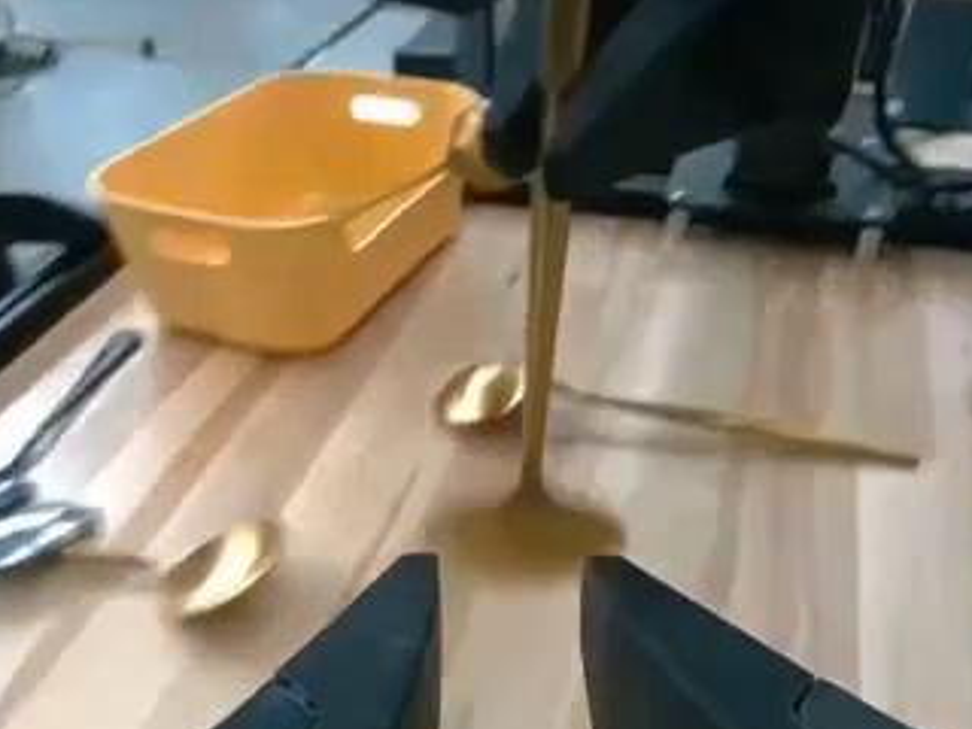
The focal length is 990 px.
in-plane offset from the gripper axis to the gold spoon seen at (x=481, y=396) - right: 1.2 centimetres / down: 8.7 centimetres
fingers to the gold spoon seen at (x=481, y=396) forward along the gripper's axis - 34.3 centimetres
